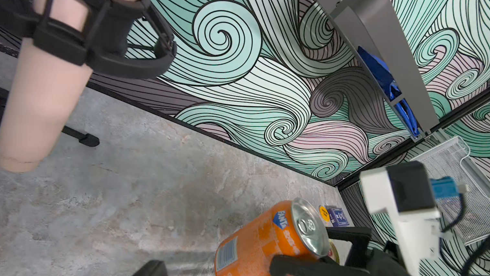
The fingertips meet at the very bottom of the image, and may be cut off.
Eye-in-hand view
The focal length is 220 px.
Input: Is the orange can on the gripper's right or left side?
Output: left
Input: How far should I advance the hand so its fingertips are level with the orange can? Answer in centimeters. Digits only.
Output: 7.9
